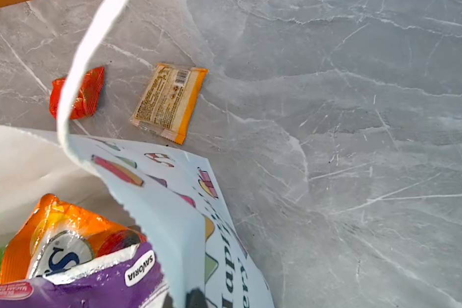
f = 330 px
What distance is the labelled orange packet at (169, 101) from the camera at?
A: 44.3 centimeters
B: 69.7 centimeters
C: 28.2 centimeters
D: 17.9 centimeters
A
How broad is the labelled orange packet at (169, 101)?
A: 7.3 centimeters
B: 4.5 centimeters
A
